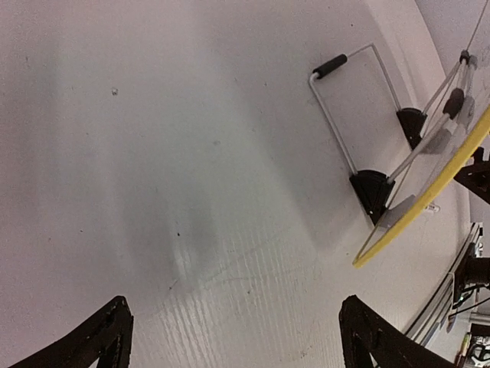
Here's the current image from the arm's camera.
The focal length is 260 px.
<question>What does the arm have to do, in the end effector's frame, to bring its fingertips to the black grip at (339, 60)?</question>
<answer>Right by 10.2 cm / up by 9.5 cm / forward by 20.2 cm.</answer>
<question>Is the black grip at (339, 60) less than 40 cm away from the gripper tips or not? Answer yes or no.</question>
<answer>Yes.</answer>
